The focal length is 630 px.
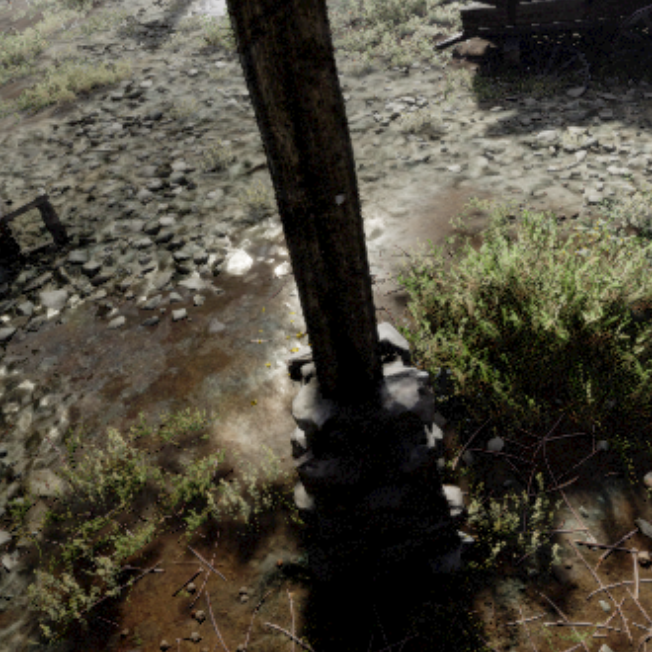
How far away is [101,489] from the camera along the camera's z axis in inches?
168

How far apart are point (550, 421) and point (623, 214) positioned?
2.19 m

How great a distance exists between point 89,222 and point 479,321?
438 centimetres

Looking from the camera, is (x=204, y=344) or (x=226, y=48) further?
(x=226, y=48)

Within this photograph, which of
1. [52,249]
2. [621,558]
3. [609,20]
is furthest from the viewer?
[609,20]

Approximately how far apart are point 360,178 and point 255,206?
114 centimetres

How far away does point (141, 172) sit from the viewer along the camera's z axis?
7249mm

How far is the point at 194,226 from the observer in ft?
20.4

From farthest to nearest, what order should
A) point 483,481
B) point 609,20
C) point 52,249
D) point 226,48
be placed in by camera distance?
point 226,48 → point 609,20 → point 52,249 → point 483,481

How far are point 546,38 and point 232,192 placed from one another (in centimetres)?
522

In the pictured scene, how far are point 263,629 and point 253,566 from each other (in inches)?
13.0

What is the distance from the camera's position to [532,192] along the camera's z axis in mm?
5754

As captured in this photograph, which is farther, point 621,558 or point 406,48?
point 406,48

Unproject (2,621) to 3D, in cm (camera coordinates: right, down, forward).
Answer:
(-174, 154, 380)

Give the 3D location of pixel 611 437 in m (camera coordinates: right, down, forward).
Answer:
(1.72, 0.63, 3.93)

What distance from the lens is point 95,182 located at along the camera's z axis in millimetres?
7283

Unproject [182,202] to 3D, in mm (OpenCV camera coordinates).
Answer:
(-1512, -1341, 6602)

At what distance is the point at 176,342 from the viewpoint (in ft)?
16.8

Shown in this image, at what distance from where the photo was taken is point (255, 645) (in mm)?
3492

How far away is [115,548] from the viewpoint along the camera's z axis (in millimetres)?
3847

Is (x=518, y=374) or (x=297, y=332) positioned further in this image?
(x=297, y=332)

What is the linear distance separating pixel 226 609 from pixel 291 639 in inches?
15.9

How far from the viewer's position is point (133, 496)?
4211 millimetres
